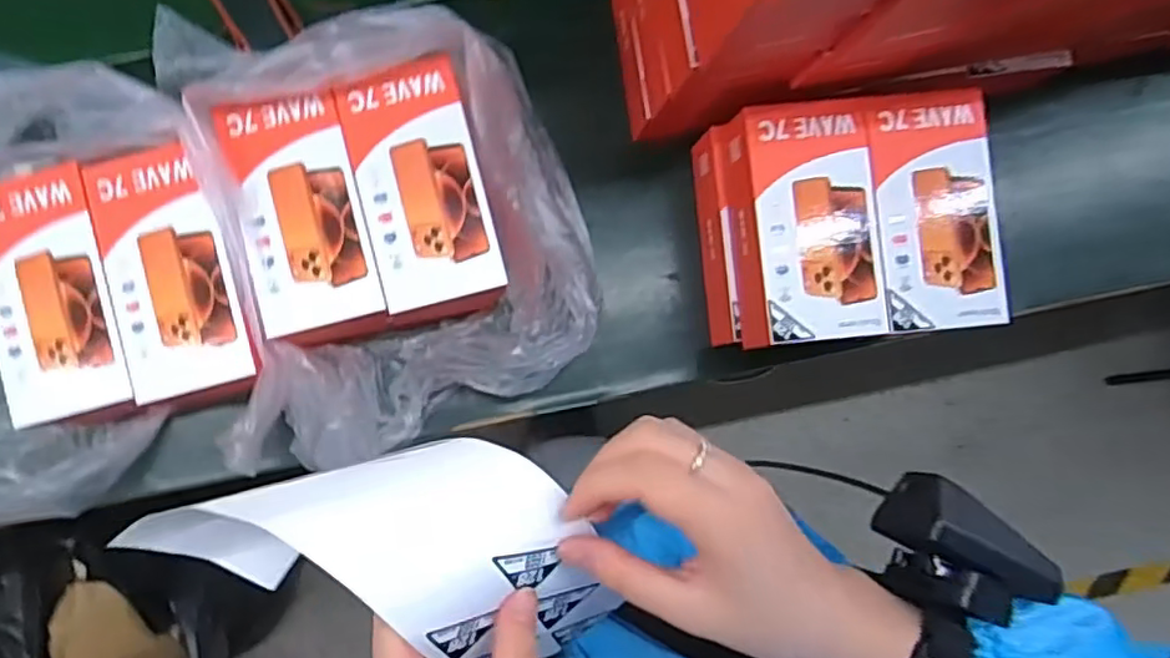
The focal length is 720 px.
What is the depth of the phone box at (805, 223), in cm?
56.4
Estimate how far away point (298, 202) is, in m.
0.528
